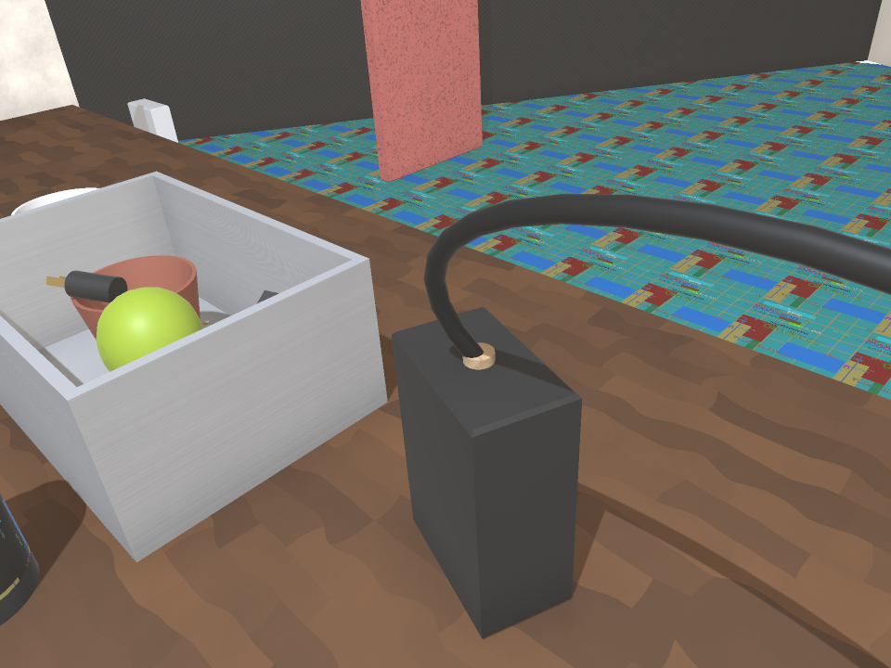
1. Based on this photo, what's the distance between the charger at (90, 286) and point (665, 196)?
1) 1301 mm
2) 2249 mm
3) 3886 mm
2
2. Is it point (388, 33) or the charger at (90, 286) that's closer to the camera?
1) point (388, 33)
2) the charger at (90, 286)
2
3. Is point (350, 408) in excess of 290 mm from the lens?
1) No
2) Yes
2
